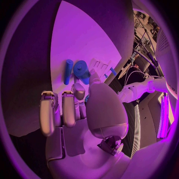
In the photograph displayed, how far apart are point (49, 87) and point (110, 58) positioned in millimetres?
243

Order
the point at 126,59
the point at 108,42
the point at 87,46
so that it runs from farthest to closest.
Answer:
the point at 126,59 > the point at 108,42 > the point at 87,46

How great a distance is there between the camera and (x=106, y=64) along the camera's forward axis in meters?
0.170

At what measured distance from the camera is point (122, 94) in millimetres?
326

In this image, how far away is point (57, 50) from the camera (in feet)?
0.212

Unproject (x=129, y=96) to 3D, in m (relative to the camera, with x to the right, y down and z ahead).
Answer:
(0.307, 0.043, 0.300)

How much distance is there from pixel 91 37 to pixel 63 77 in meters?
0.098

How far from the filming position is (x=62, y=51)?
72 millimetres

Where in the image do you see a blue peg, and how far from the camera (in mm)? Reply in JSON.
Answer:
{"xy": [68, 71], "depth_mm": 95}

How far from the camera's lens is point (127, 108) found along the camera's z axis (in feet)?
5.131

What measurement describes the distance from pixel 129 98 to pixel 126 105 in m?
1.886

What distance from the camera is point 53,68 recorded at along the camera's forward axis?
0.080m

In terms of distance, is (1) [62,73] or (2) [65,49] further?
(1) [62,73]

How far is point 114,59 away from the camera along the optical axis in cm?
22.6

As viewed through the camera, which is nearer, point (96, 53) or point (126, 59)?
point (96, 53)

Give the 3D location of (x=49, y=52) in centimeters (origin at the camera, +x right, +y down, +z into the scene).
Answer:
(-6.4, -4.9, 6.0)

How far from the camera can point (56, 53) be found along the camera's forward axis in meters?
0.068

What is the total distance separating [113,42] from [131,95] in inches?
12.91
